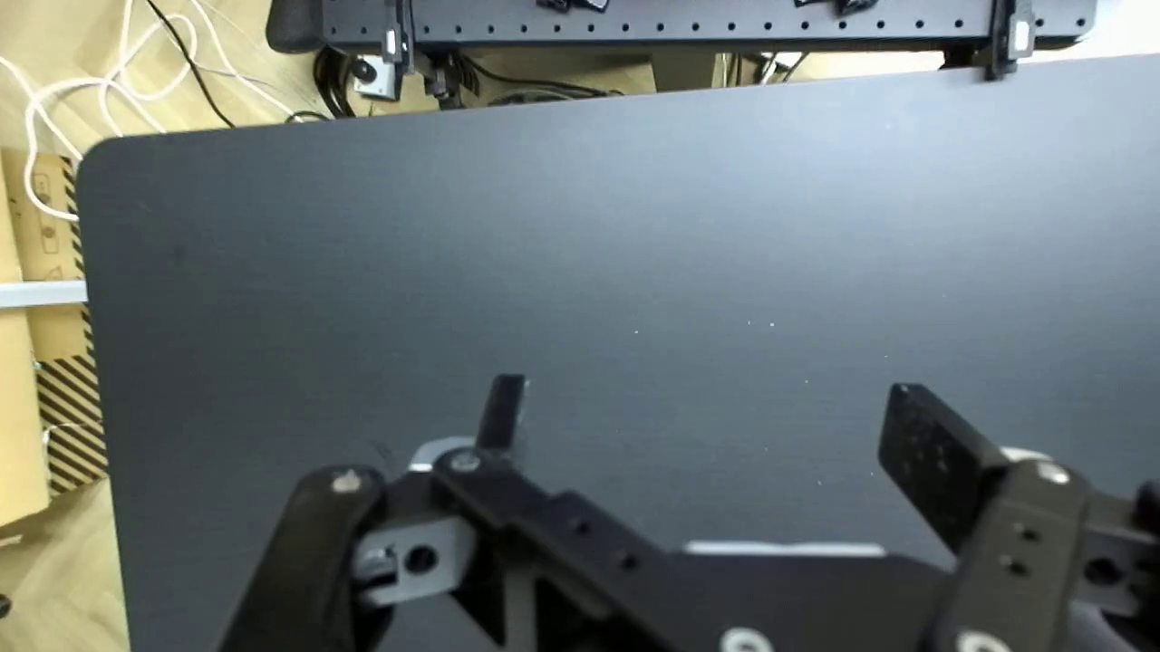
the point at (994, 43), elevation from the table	0.023 m
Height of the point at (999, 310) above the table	0.000 m
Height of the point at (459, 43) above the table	0.025 m
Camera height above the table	0.603 m
